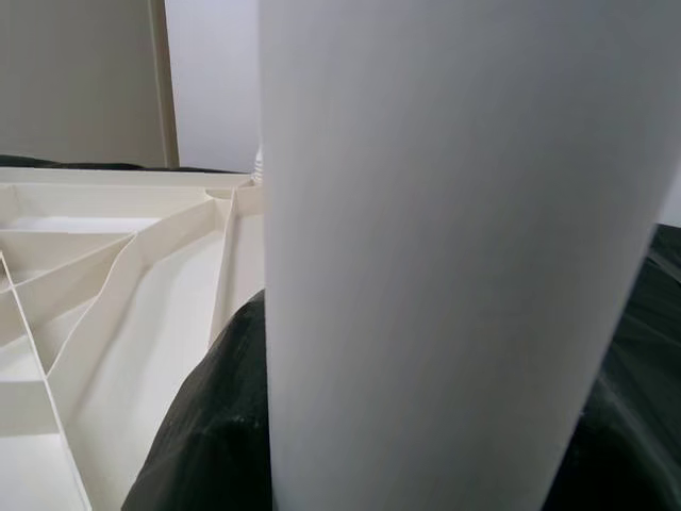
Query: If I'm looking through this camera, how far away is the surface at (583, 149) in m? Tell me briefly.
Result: Its depth is about 0.041 m.
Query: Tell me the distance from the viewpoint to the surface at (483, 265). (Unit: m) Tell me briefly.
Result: Approximately 0.045 m.
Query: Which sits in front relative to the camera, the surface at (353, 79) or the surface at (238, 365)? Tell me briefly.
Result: The surface at (353, 79), I think.
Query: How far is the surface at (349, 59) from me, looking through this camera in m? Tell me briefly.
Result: 0.042 m from the camera.
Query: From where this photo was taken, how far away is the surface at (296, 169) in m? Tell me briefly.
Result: Close to 0.051 m.
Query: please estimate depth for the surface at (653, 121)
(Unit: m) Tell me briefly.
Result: Its depth is about 0.042 m.
